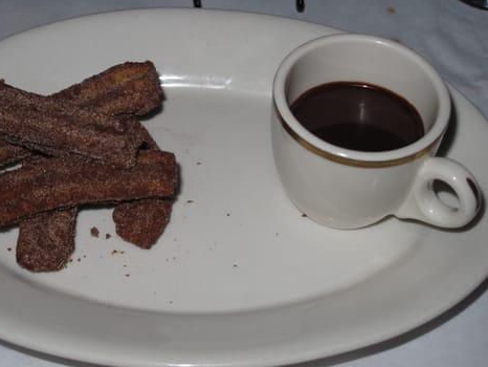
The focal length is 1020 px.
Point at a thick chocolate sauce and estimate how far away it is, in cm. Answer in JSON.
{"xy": [358, 116], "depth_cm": 39.1}
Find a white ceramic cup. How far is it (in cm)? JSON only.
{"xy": [368, 172], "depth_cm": 35.8}
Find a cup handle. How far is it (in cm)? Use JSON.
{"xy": [433, 202], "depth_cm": 37.4}
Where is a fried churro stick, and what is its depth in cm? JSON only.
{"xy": [71, 185], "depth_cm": 38.3}
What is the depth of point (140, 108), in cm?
41.3
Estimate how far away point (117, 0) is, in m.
0.51
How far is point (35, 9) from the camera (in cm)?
50.7
